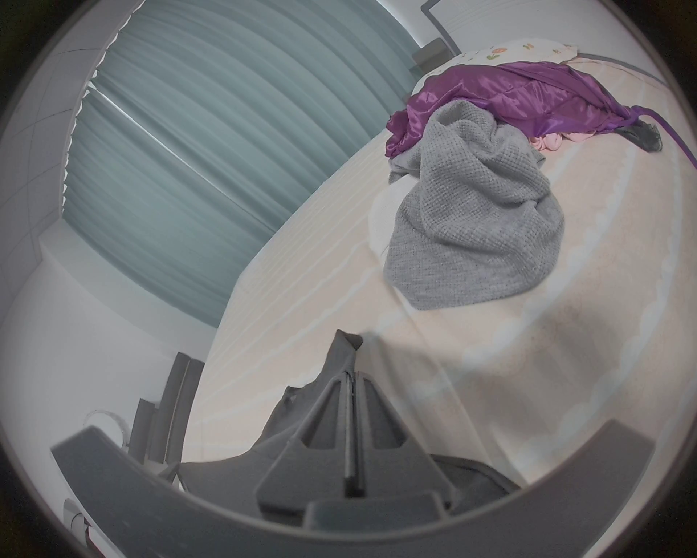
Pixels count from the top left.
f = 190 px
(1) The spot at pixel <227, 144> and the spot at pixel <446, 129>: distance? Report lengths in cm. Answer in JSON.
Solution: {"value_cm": 144.8}
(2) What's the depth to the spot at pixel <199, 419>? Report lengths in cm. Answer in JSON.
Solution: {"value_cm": 43.8}
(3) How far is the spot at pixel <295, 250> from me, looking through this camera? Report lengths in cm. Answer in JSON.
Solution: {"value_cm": 56.5}
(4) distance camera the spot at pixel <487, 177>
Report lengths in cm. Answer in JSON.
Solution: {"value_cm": 10.5}
